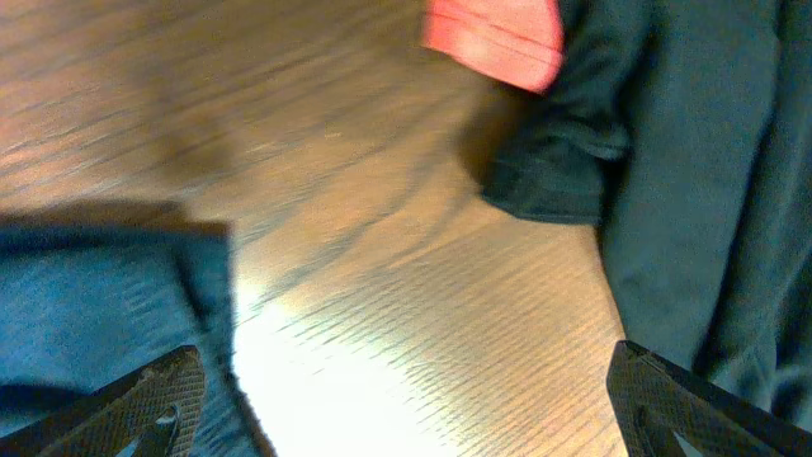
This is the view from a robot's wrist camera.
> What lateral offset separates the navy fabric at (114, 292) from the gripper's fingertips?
Around 10.0 cm to the left.
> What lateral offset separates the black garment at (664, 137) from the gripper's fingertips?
Around 11.5 cm to the right.
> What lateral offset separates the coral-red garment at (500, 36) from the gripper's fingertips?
Around 3.8 cm to the right.
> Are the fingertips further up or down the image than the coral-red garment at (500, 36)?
The fingertips are further down in the image.
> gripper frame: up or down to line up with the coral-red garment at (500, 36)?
The gripper should go up.
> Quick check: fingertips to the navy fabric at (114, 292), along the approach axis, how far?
About 4.7 cm along the axis.
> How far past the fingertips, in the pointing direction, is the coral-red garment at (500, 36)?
Roughly 10.8 cm.
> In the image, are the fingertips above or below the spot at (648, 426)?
The fingertips appear above the spot at (648, 426) in the image.
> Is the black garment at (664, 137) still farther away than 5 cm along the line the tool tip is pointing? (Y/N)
Y.
